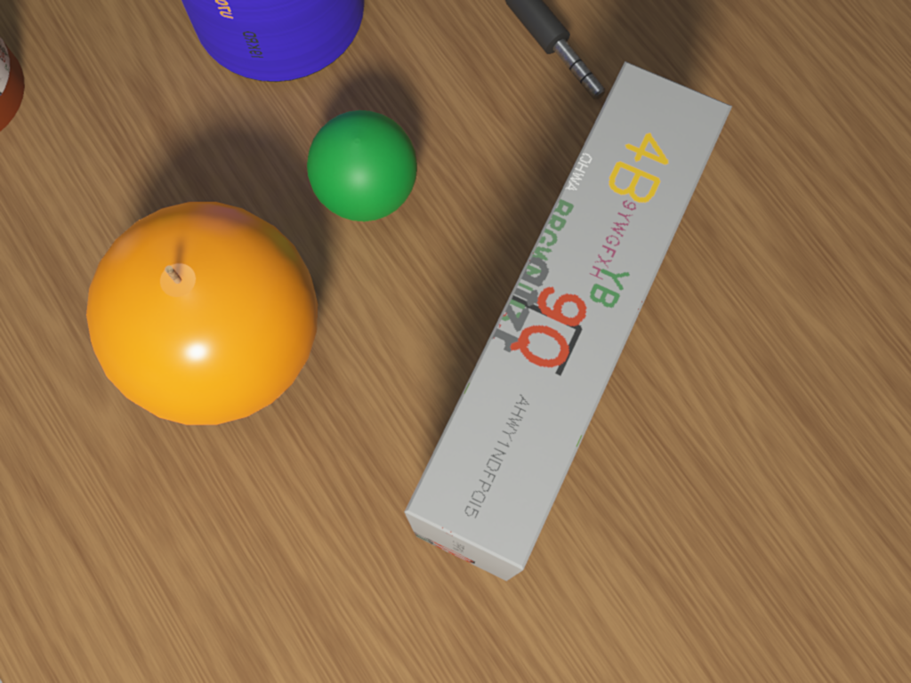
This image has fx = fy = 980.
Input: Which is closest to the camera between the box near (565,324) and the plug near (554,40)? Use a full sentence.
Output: Between the plug near (554,40) and the box near (565,324), the nearer to the camera turns out to be the box.
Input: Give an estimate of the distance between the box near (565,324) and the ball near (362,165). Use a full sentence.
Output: The segment joining the box near (565,324) and the ball near (362,165) has a length of 11.4 centimetres.
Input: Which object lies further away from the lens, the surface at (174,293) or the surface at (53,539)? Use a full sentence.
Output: From the camera's viewpoint, the farther of the surface at (174,293) and the surface at (53,539) is the surface at (53,539).
